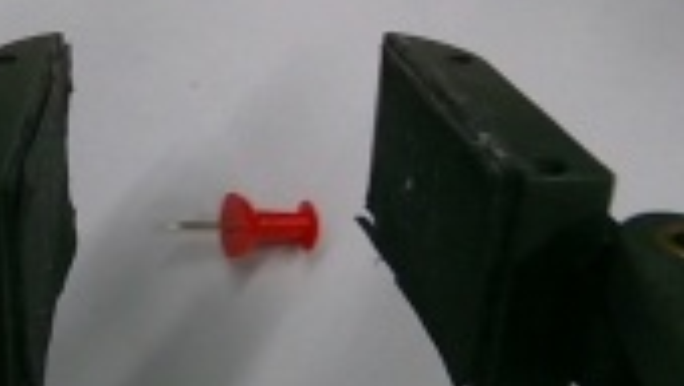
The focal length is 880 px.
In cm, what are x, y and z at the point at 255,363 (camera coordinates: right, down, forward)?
(-1.2, 2.3, 12.2)

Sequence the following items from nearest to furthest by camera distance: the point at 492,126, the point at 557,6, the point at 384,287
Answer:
1. the point at 492,126
2. the point at 384,287
3. the point at 557,6

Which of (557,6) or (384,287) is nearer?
(384,287)

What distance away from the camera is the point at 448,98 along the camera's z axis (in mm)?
89

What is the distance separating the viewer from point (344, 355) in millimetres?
128

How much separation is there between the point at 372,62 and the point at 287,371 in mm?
57

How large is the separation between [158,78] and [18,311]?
0.235 ft

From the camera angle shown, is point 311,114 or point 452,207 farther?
point 311,114

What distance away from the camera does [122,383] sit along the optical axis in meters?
0.114

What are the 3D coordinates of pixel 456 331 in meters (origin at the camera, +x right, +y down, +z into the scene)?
(0.010, 0.013, 0.088)

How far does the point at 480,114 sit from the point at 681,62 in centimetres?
11.2

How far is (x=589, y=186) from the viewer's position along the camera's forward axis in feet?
0.256

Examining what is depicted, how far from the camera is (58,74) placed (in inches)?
3.37

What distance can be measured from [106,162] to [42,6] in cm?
3.0

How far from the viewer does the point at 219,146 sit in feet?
0.441

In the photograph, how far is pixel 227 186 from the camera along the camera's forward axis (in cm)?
13.2

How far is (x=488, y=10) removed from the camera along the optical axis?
0.170m

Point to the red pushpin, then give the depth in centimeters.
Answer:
(271, 227), 12.7 centimeters
